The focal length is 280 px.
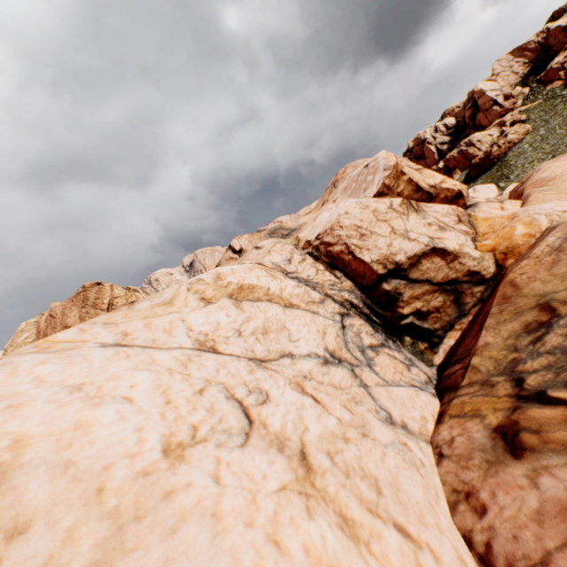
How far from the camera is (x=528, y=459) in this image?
5.31m

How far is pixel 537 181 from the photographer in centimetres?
1967

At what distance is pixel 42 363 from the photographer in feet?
21.0

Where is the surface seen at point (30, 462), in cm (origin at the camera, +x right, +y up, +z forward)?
(-365, -259, 409)

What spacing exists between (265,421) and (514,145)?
229ft

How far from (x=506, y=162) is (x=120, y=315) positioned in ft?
216

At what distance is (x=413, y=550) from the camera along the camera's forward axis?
15.6ft

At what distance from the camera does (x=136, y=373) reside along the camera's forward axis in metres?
6.54

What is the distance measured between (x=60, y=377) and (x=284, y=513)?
518 centimetres

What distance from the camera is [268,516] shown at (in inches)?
172

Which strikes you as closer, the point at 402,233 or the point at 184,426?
the point at 184,426

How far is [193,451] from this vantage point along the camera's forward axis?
5.25 metres

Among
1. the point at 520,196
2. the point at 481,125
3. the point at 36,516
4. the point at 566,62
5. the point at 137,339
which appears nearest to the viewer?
the point at 36,516

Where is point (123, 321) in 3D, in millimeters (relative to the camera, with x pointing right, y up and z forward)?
(-5160, -1215, 9148)

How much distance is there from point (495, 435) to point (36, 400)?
926 centimetres

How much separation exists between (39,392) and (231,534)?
14.6 feet

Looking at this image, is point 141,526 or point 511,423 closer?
point 141,526

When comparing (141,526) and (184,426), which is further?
(184,426)

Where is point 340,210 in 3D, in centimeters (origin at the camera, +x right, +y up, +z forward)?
(303, 387, 1502)

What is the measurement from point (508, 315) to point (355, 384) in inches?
214

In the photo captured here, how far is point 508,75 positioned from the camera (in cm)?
6425

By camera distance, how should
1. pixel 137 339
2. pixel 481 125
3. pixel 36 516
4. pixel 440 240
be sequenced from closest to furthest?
pixel 36 516 → pixel 137 339 → pixel 440 240 → pixel 481 125

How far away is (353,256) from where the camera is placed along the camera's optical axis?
45.8ft
